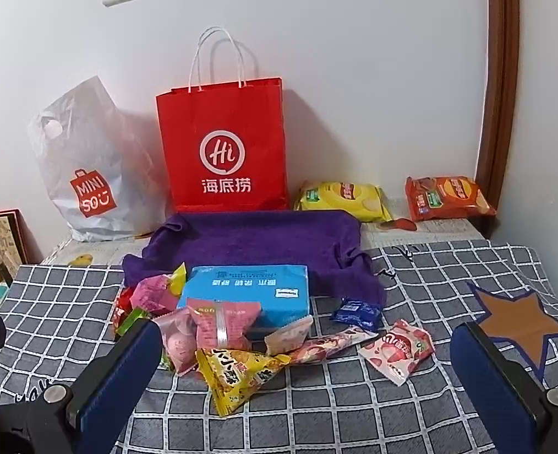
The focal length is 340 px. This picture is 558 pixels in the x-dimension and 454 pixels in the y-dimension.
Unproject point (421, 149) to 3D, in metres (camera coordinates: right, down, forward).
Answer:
(0.320, -0.176, 0.709)

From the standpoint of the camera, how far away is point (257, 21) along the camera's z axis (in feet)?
1.908

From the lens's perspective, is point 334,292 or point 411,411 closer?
point 411,411

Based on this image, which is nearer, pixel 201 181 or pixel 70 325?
pixel 70 325

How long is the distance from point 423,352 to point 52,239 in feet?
3.211

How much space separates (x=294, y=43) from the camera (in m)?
0.604

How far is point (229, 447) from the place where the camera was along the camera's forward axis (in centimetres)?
27.0

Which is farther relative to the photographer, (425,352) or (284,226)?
(284,226)

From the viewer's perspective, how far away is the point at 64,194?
613mm

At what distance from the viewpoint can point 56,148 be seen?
0.539 m

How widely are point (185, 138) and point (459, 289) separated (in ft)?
1.753

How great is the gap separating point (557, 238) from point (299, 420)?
555 millimetres

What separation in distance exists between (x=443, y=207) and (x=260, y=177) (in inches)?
14.89

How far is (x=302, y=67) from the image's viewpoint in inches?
24.78

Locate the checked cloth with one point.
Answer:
(311,446)

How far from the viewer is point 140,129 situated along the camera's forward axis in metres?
0.692

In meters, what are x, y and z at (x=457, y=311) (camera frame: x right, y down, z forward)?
(0.242, 0.116, 0.408)

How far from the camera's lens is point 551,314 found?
36.1 cm

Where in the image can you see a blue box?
(245, 291)
